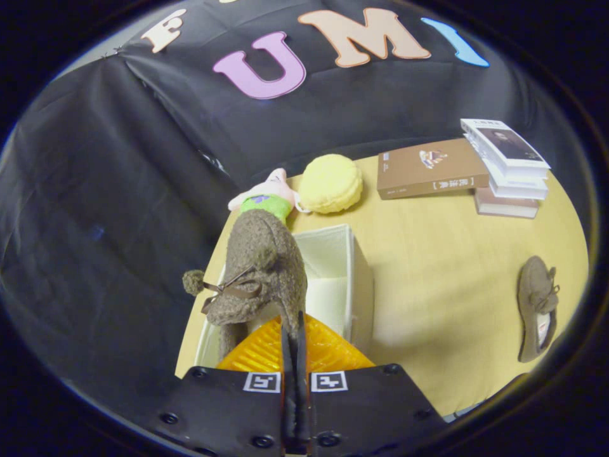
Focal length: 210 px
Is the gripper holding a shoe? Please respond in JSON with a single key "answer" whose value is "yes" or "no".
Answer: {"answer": "yes"}
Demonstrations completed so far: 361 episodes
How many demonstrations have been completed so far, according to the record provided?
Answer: 361 episodes
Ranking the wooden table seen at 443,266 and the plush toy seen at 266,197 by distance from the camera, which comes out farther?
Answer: The plush toy is the farther one.
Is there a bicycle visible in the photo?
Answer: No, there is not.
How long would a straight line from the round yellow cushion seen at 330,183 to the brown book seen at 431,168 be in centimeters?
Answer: I'd say 24.6 centimeters.
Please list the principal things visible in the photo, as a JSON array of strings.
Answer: ["brown shoes", "pale open storage box", "round yellow plush object", "pink and green soft toy", "brown box or book", "stack of white boxes or books", "wooden table", "black cloth backdrop", "coloured letters", "gripper with orange fingers"]
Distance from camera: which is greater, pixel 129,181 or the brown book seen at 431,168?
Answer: pixel 129,181
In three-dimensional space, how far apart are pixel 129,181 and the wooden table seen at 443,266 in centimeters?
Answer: 88.5 centimeters
